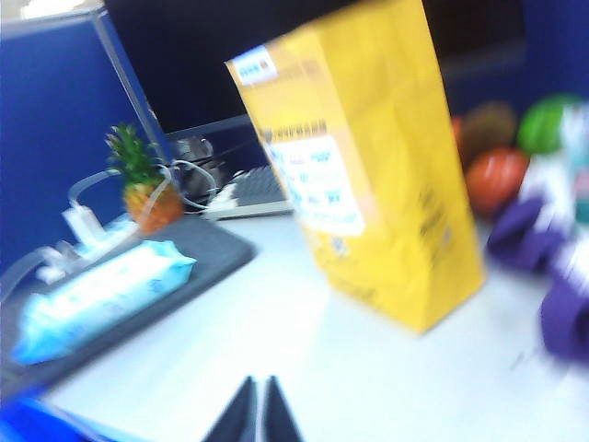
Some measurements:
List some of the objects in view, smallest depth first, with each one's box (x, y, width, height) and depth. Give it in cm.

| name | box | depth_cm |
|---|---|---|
| purple plastic object | [540, 275, 49, 87] | 28.8 |
| yellow paper bag | [227, 0, 256, 331] | 30.7 |
| purple plastic object | [487, 197, 79, 75] | 40.0 |
| green round fruit | [517, 94, 65, 62] | 46.9 |
| red tomato | [466, 146, 63, 69] | 47.7 |
| brown kiwi fruit | [458, 101, 59, 70] | 49.1 |
| light blue wipes pack | [12, 240, 184, 125] | 51.7 |
| black tray | [0, 215, 254, 186] | 64.3 |
| black monitor | [105, 0, 420, 134] | 69.2 |
| gray keyboard | [204, 166, 88, 53] | 77.9 |
| pineapple | [105, 123, 79, 111] | 78.4 |
| white power strip | [36, 214, 102, 70] | 86.4 |

